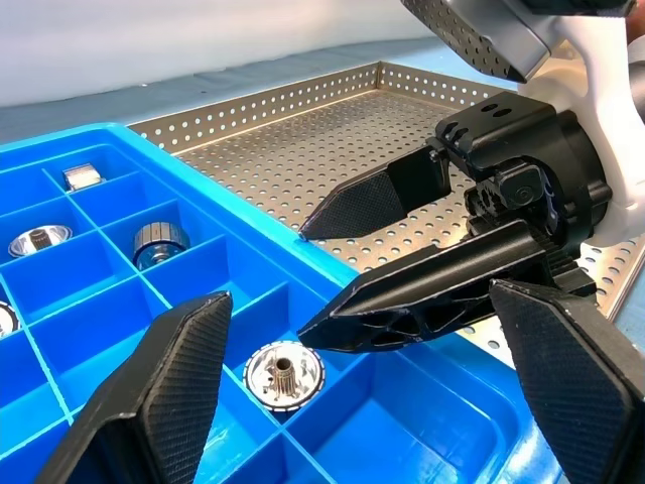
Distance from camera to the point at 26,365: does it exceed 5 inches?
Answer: Yes.
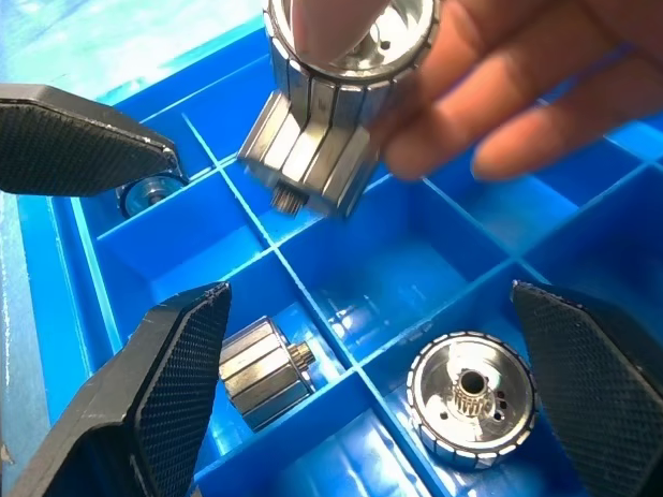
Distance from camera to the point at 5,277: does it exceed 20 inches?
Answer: No.
